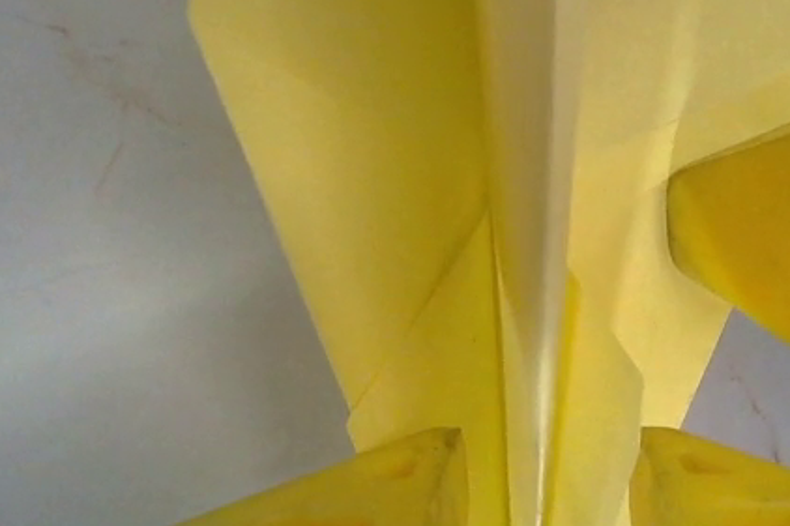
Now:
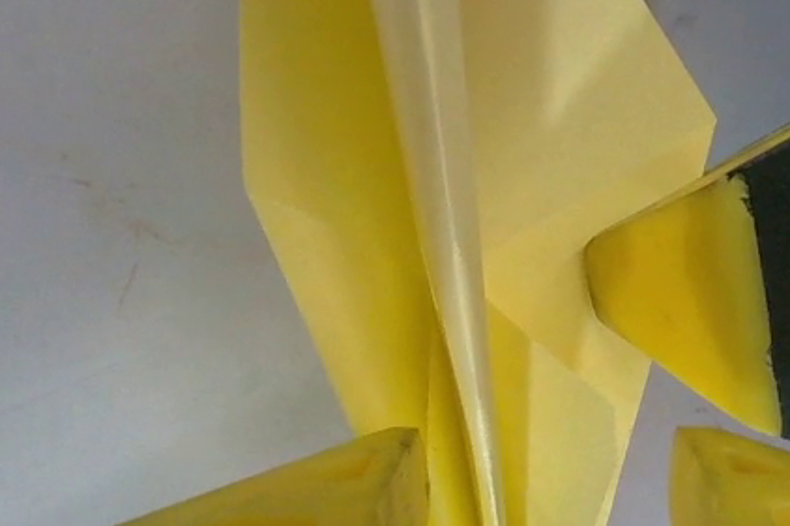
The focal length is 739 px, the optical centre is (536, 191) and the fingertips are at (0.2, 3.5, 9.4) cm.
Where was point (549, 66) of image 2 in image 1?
out of view
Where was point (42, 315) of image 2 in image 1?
out of view
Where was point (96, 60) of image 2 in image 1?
out of view
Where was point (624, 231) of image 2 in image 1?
[729, 161]
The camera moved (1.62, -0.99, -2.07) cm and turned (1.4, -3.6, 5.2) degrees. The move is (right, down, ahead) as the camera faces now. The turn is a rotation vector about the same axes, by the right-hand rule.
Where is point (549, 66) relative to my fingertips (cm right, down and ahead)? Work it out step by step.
Match in image 1: out of view, so can't triangulate
Estimated depth ≈ 13.0 cm
Right of the camera = (x − centre x) × depth / focal length = (549 − 536) × 13.0 / 739 = 0.2 cm
Down from the camera = (y − centre y) × depth / focal length = (66 − 191) × 13.0 / 739 = -2.2 cm
From the fingertips = (right, down, depth) − fingertips = (0.2, -2.2, 13.0) − (0.2, 3.5, 9.4) = (0.0, -5.7, 3.6) cm
If I closed now, would that point be between the fingertips? no
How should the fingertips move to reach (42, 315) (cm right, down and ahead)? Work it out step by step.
Match in image 1: out of view, so can't triangulate
Estimated depth ≈ 10.2 cm
Right of the camera = (x − centre x) × depth / focal length = (42 − 536) × 10.2 / 739 = -6.8 cm
Down from the camera = (y − centre y) × depth / focal length = (315 − 191) × 10.2 / 739 = 1.7 cm
From the fingertips = (right, down, depth) − fingertips = (-6.8, 1.7, 10.2) − (0.2, 3.5, 9.4) = (-7.0, -1.8, 0.8) cm
If I closed now, would that point be between the fingertips? no
